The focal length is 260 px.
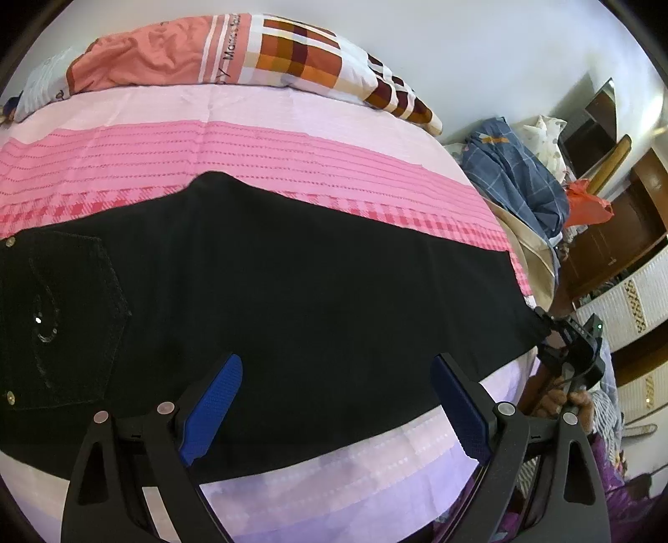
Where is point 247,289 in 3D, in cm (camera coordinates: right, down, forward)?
(-6.1, 0.5, 17.3)

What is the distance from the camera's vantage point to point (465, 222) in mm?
415

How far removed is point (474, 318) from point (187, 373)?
30.3cm

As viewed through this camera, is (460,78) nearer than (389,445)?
No

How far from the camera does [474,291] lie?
0.308 m

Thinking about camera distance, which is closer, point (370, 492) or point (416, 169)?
point (370, 492)

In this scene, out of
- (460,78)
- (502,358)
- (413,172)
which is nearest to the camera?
(502,358)

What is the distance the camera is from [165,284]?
0.142 metres

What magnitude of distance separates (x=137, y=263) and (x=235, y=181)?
11.1cm

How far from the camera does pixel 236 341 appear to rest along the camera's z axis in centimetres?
15.5

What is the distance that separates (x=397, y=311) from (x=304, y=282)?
0.091 m

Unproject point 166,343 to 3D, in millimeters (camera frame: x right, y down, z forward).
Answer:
(-104, 38, 132)

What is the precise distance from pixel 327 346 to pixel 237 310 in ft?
0.227

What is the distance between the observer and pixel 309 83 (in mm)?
380

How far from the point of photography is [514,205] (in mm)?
628

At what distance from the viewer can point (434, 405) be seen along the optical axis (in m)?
0.200

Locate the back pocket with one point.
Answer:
(63, 318)

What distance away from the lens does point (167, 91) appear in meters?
0.252
